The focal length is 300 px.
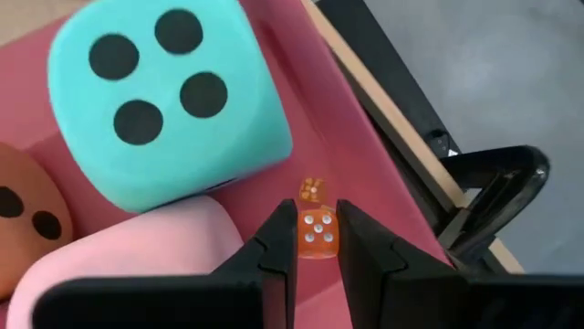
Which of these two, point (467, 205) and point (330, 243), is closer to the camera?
point (330, 243)

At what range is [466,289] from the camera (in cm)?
3.8

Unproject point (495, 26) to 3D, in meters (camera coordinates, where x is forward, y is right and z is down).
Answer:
(1.101, 0.765, -0.509)

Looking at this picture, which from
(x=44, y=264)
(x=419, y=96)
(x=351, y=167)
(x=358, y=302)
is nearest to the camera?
(x=358, y=302)

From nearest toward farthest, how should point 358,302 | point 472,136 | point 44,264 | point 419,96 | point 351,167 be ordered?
point 358,302
point 44,264
point 351,167
point 419,96
point 472,136

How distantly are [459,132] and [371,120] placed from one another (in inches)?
42.08

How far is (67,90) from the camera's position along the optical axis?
10.8 cm

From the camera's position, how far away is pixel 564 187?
1.060m

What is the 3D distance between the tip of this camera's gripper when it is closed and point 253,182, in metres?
0.085

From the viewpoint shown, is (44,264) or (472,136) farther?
(472,136)

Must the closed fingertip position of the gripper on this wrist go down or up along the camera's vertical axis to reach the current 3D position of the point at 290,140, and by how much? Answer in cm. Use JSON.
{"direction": "up", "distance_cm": 2.9}

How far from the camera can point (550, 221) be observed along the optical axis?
1.047 m

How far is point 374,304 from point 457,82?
4.028 feet

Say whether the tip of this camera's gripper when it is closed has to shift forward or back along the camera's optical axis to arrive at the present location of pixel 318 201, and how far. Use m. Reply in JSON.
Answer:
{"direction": "forward", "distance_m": 0.076}

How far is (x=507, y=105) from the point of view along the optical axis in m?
1.094

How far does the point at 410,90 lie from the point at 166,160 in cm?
54.4

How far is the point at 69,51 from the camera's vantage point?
10.8cm

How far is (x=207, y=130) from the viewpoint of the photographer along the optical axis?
108 millimetres

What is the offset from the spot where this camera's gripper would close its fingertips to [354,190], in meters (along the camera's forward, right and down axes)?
(0.073, 0.029, -0.002)

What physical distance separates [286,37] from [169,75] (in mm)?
80

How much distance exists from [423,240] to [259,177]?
10.1 cm

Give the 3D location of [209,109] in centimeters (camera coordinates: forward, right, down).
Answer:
(10.8, -3.0, -2.0)

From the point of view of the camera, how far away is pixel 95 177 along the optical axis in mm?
110

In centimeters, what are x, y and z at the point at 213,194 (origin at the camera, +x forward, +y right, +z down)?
(18.4, -4.8, 1.9)

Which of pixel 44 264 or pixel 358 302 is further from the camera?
pixel 44 264

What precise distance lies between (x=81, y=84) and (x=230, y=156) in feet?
0.198

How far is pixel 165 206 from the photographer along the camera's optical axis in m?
0.122
